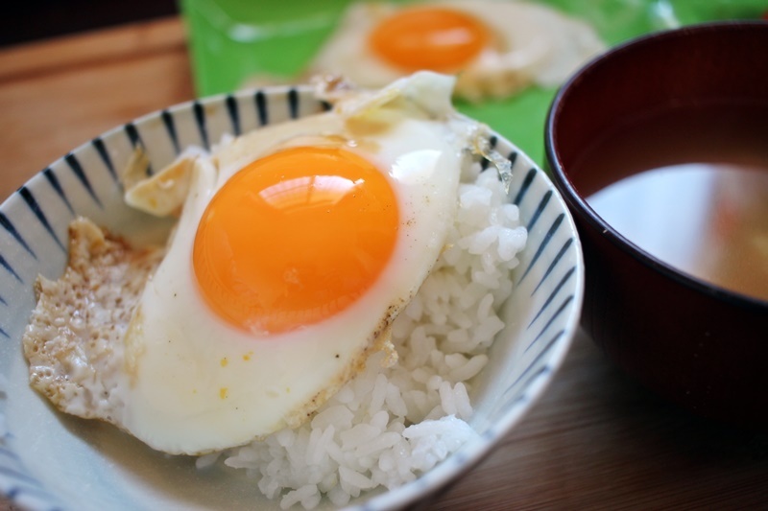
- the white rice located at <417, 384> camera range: 20 centimetres
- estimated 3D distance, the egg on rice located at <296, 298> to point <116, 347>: 4 centimetres
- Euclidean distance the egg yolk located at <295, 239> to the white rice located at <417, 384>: 4 centimetres
